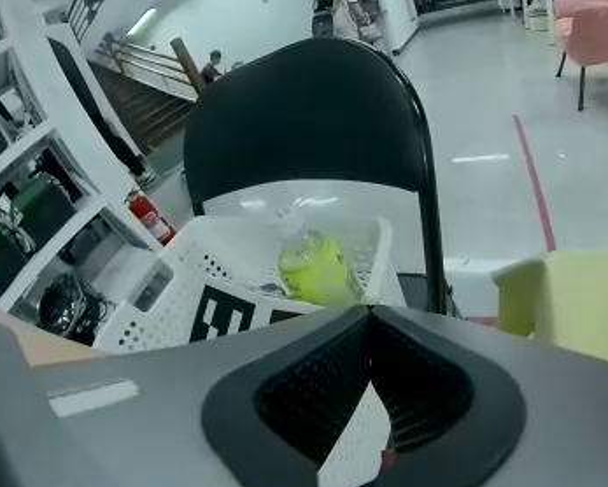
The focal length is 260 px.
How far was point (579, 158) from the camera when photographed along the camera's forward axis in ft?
2.354

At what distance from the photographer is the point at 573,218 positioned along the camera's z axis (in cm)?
63.0

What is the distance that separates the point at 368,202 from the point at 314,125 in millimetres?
981

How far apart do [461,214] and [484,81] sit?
1479 millimetres

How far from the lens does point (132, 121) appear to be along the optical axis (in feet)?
11.190

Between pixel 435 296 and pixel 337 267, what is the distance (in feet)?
0.459

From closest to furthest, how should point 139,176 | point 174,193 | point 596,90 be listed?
point 596,90 → point 174,193 → point 139,176

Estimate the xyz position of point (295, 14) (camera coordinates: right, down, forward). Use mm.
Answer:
(-327, -3387, 3136)

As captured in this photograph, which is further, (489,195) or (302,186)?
(302,186)

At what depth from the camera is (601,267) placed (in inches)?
9.00

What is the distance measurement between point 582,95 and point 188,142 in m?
1.844

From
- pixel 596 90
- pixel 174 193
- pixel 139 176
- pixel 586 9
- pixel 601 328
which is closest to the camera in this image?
pixel 601 328

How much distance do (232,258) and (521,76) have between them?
7.520 ft

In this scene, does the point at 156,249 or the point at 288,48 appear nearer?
the point at 288,48

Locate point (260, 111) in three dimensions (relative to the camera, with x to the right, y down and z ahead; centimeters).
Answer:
(-6.8, -18.0, 34.6)

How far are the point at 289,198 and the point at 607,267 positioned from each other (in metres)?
1.495

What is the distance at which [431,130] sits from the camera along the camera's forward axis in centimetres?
138.3

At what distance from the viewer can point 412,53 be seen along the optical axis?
275.3 cm

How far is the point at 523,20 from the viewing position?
2151mm

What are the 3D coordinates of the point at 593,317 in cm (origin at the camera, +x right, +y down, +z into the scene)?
(33.8, 12.0, 21.2)

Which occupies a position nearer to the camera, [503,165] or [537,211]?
[537,211]

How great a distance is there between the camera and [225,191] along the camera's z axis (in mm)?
456

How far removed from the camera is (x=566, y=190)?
69.3 cm
